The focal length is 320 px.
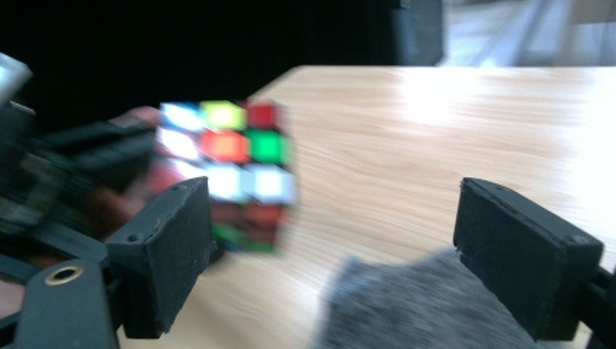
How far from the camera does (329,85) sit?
1.872 feet

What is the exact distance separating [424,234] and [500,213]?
19.4 centimetres

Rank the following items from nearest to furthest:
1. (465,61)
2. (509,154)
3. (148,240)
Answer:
(148,240), (509,154), (465,61)

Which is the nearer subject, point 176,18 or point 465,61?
point 176,18

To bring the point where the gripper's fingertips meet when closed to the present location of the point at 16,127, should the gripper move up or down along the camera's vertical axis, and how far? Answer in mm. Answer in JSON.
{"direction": "up", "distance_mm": 29}

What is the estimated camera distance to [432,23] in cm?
171.3

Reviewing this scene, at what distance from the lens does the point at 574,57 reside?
1315 millimetres

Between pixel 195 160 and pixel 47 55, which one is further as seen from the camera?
pixel 47 55

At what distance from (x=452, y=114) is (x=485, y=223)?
0.34 m

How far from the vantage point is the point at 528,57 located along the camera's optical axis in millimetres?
1709

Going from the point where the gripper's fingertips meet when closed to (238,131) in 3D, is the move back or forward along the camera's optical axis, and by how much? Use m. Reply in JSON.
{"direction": "forward", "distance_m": 0.045}

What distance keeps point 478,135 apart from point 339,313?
26.0 centimetres

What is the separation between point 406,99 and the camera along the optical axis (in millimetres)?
450

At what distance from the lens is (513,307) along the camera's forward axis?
0.253 feet

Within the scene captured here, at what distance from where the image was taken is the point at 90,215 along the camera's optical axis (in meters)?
0.19

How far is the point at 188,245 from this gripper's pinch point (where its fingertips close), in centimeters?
5.1

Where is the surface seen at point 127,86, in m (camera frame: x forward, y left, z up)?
(1.017, 0.583, 0.284)

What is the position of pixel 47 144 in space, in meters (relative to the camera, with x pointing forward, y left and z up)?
(0.179, 0.149, 0.017)

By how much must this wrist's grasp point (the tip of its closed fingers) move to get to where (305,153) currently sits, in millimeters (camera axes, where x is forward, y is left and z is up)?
(299, 10, 33)

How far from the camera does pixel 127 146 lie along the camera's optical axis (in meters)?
0.19

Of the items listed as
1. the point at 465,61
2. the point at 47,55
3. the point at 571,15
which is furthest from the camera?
the point at 465,61

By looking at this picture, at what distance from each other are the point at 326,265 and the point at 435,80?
345 millimetres

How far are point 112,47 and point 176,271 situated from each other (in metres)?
1.13

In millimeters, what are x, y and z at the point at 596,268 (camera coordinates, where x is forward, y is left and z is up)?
(64, -59, -19)

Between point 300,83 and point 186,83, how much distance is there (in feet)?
2.31

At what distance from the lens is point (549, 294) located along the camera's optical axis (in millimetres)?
67

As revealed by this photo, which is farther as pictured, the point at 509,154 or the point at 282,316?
the point at 509,154
